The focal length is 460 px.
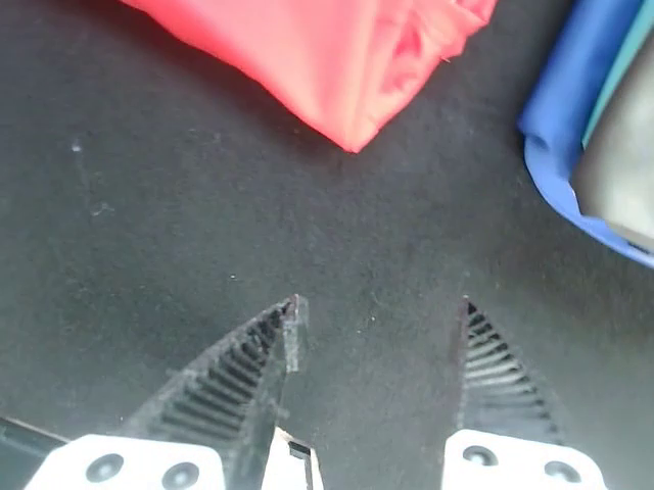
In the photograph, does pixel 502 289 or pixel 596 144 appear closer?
pixel 596 144

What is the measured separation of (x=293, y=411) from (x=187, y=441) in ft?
0.644

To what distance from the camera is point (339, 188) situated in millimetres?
251

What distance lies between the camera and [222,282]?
0.255 meters

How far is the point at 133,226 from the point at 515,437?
21.8cm

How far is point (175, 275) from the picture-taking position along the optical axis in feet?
0.829

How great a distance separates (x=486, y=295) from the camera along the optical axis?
264 millimetres

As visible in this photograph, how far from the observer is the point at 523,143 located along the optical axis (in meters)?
0.253

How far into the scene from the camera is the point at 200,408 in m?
0.089

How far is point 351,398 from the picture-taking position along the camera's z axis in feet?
0.879

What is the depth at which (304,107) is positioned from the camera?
8.27 inches

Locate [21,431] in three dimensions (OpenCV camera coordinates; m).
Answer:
(-0.168, 0.109, 0.260)

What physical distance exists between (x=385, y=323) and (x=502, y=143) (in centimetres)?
11.8

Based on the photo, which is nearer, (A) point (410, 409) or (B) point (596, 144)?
(B) point (596, 144)

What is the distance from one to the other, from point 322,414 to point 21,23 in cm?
26.1

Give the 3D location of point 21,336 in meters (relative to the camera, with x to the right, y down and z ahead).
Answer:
(-0.163, 0.054, 0.254)

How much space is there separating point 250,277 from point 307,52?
0.391ft

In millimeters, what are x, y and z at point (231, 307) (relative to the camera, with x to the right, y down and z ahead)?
(-50, 39, 257)

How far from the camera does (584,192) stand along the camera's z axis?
7.86 inches

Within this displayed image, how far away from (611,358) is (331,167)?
0.198 meters
